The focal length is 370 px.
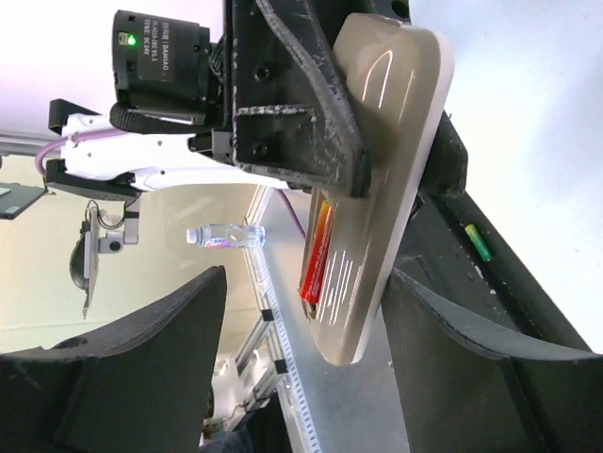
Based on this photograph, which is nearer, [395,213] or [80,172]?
[395,213]

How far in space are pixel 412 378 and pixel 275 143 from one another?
3.88 inches

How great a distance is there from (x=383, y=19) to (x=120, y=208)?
2.782 feet

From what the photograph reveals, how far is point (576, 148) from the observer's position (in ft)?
1.001

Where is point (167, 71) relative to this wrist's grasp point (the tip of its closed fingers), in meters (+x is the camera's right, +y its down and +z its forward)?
(-0.078, -0.107, 0.060)

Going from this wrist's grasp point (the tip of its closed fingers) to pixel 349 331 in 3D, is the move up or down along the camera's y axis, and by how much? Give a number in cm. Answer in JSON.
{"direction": "down", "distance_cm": 2.2}

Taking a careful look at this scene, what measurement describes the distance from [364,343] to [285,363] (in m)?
0.699

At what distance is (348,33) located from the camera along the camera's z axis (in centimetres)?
11.2

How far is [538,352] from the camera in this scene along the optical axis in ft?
0.201

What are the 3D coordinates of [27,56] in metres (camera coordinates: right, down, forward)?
(-0.420, -0.261, 0.551)

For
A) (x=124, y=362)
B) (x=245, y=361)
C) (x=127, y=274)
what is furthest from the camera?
(x=127, y=274)

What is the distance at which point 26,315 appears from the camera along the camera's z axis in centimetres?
145.5

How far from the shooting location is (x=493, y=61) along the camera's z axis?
14.78 inches

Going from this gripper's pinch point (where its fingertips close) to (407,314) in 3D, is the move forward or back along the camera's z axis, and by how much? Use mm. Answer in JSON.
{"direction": "back", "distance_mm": 42}

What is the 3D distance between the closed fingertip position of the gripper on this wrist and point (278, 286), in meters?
0.707

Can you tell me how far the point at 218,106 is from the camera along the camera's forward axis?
0.768 feet

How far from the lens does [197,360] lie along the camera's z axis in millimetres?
108

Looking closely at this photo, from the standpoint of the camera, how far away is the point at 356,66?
104mm

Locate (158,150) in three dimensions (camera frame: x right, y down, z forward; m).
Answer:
(-0.142, -0.076, 0.354)

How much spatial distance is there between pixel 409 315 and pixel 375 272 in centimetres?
2.3

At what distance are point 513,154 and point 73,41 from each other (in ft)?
2.072

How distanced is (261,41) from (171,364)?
0.124m

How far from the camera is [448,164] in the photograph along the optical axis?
0.102 m

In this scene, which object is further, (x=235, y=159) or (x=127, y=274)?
(x=127, y=274)

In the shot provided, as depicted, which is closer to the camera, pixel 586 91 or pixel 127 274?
pixel 586 91

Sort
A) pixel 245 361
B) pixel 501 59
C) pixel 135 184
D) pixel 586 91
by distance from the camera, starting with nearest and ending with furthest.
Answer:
pixel 586 91 < pixel 501 59 < pixel 135 184 < pixel 245 361

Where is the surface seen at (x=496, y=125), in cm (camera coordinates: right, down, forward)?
(19.3, -10.4, 37.1)
